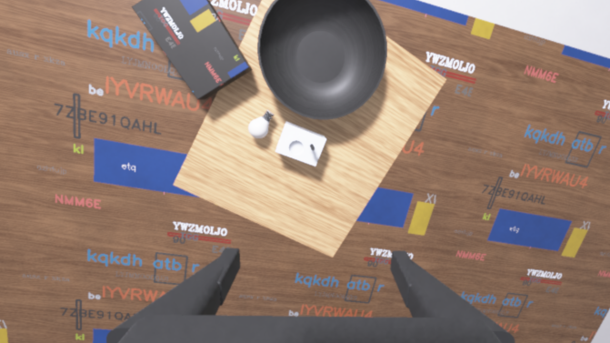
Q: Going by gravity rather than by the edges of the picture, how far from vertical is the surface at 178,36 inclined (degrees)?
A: 90
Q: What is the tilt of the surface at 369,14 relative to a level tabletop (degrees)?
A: 63
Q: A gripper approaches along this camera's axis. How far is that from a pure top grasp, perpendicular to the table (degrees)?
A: 16
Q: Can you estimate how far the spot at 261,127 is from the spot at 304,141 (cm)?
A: 6
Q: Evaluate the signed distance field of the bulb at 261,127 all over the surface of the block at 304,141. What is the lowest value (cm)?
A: 2
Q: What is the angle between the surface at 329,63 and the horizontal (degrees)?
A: 0
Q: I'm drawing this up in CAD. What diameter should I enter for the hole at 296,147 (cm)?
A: 2
